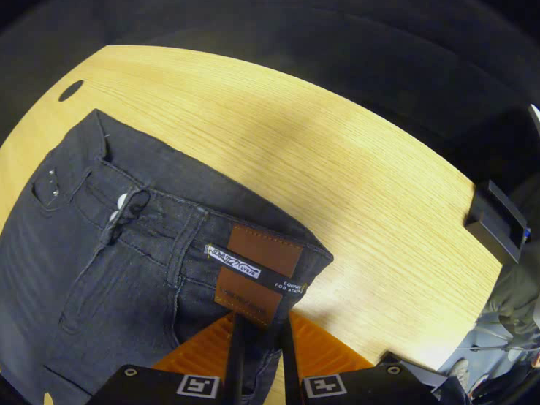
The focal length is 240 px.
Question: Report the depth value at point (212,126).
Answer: About 198 mm

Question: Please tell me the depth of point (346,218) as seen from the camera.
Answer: About 166 mm

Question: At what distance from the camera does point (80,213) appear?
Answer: About 159 mm

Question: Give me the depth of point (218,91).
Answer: About 215 mm

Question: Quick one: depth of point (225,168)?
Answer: About 182 mm

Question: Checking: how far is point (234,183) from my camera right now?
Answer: About 173 mm

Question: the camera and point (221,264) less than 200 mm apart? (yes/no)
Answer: Yes

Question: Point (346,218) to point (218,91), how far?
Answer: About 187 mm

